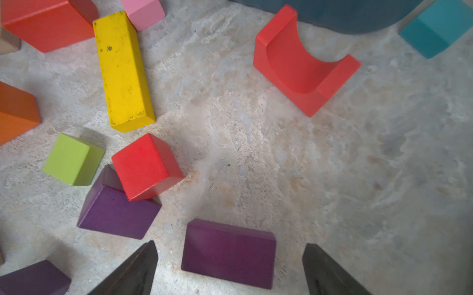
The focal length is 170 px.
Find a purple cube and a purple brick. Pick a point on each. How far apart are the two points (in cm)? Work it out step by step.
Purple cube: at (227, 252), depth ≈ 10.1 cm
Purple brick: at (40, 279), depth ≈ 11.9 cm
Difference in the image plane ≈ 13.8 cm
Depth difference = 11.9 − 10.1 = 1.8 cm
Total distance = √(difference in the image plane² + depth difference²) = √(13.8² + 1.8²) = 13.9 cm
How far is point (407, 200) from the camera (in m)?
0.114
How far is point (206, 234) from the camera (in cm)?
10.4
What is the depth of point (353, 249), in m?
0.113
